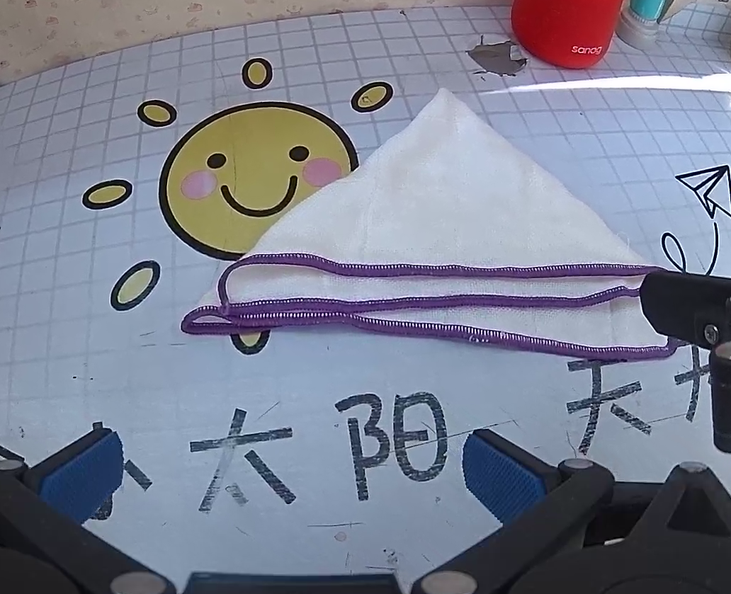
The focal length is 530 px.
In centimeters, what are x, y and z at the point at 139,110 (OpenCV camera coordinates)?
(-14.9, -12.8, 31.7)

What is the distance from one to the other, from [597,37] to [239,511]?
1.204 ft

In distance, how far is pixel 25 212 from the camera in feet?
0.922

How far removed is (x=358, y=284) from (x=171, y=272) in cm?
9.9

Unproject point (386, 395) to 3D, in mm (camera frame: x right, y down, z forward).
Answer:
(10, 45, 242)

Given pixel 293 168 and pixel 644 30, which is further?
pixel 644 30

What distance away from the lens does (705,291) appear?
11.4 centimetres

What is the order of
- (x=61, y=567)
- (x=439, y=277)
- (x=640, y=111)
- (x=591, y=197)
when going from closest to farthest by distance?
1. (x=61, y=567)
2. (x=439, y=277)
3. (x=591, y=197)
4. (x=640, y=111)

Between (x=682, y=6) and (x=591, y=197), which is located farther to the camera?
(x=682, y=6)

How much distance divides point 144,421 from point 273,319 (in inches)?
3.16

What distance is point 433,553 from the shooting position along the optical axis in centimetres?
21.2

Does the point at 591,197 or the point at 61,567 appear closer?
the point at 61,567

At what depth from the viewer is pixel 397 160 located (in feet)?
0.888

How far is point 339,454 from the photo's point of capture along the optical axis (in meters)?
0.230

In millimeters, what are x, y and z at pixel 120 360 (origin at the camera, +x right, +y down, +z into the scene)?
(-122, 32, 243)

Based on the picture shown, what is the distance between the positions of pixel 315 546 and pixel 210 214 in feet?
0.598

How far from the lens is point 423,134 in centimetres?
27.8

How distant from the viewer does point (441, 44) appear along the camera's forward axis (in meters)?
0.351

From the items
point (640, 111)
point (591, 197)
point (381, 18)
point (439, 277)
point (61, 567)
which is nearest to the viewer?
point (61, 567)

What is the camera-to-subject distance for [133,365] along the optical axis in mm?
243

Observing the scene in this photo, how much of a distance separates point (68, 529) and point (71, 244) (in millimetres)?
254

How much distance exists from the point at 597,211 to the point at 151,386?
266mm

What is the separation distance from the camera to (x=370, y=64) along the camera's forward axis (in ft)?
1.110
